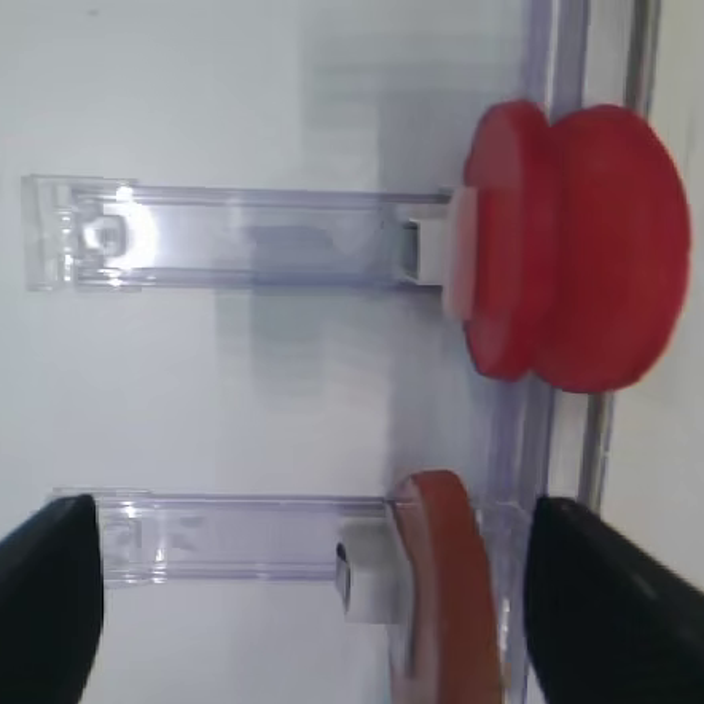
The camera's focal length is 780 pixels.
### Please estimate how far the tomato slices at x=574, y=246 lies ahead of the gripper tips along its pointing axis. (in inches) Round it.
around 4 in

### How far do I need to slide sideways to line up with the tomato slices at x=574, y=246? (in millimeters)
71 mm to the right

